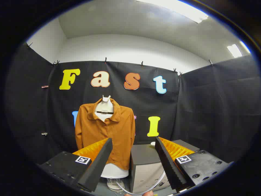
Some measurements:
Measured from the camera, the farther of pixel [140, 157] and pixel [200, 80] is pixel [200, 80].
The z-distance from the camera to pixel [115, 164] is 19 in.
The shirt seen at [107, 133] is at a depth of 21 in.
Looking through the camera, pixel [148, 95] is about 42 in away.
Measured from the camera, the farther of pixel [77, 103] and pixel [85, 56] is pixel [85, 56].
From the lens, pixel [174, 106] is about 44 in away.
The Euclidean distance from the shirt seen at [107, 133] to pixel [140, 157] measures 12 in.
